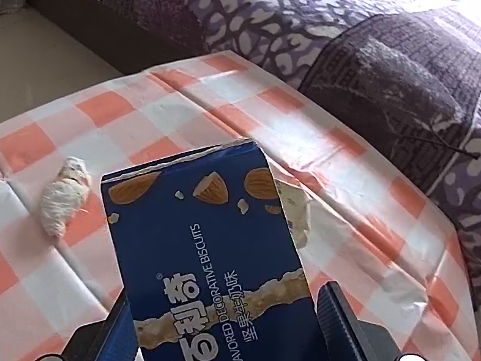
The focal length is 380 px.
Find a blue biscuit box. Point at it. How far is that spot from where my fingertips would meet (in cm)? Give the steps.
Where the fingertips would meet: pixel (231, 297), depth ≈ 13.1 cm
Blue biscuit box: pixel (231, 342), depth ≈ 10.2 cm
Ahead = object depth − fingertip depth = 10.2 − 13.1 = -2.9 cm
Right of the fingertips ≈ 0.0 cm
Down from the fingertips ≈ 0.6 cm
Distance = √(ahead² + right² + down²) = √((-2.9)² + 0.0² + 0.6²) = 3.0 cm
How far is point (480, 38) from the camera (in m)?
0.99
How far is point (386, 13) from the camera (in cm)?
72.4
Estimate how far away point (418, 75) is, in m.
0.53
